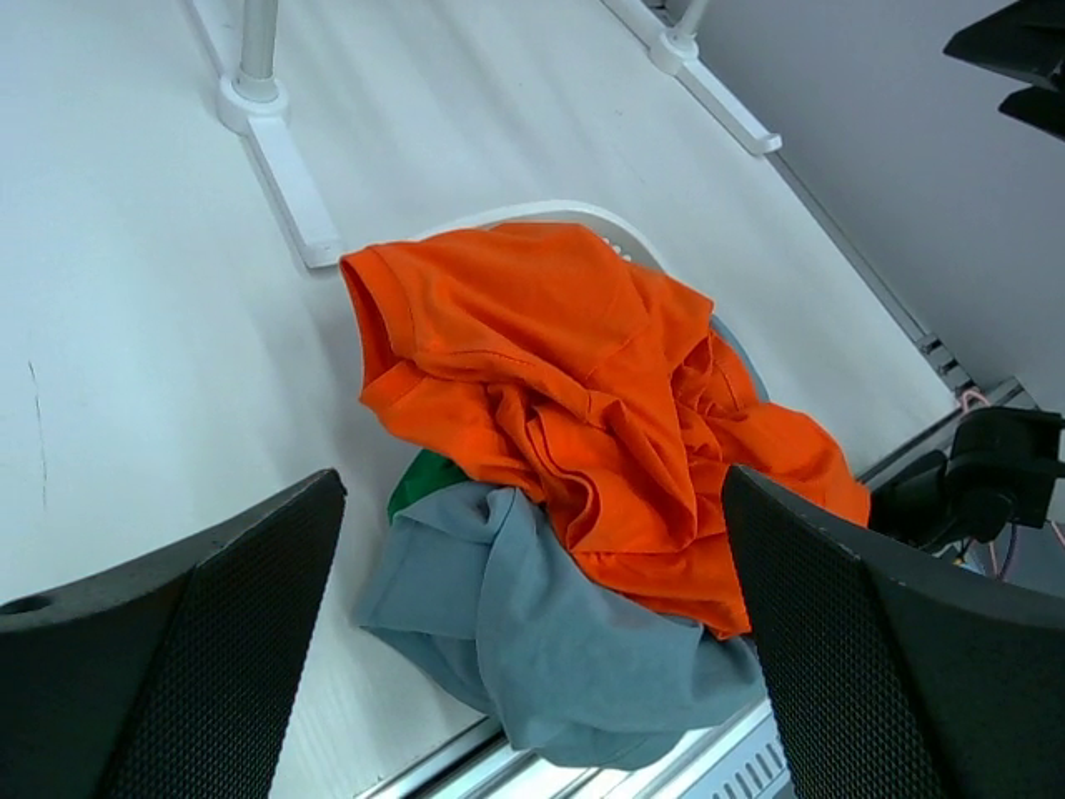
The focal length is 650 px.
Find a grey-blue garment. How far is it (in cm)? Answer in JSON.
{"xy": [589, 678], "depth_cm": 30.4}
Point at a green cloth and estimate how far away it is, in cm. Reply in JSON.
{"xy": [430, 473], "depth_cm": 38.0}
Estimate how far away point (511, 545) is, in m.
0.322
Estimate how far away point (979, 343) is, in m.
0.781
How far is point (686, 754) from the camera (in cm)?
43.0
